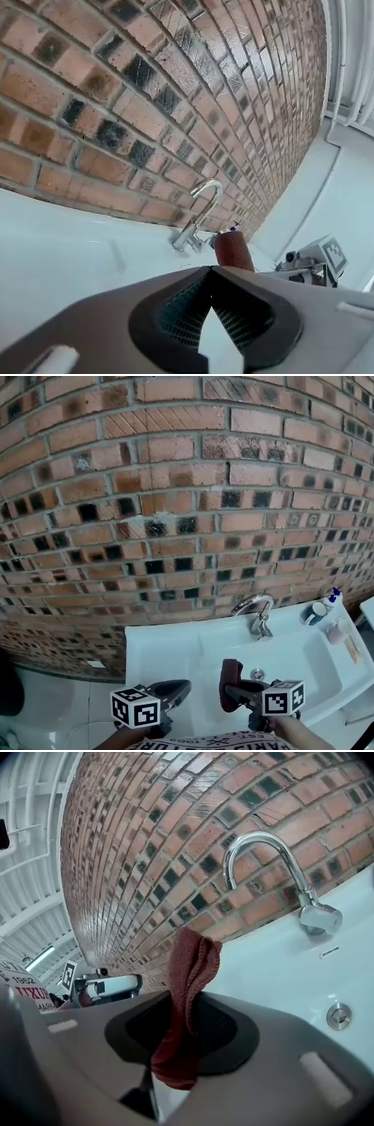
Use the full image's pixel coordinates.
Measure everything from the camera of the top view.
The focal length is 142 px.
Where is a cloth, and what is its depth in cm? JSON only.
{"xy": [233, 250], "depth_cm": 19.5}
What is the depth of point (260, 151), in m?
0.641
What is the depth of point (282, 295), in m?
0.061
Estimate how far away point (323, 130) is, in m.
1.426
